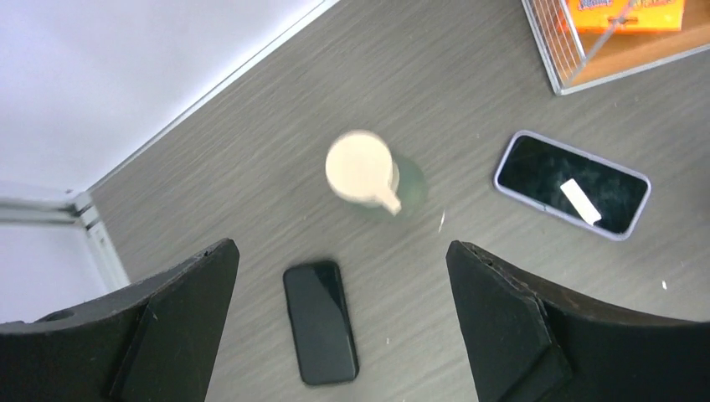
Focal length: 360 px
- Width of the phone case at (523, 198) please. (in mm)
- ~79 millimetres.
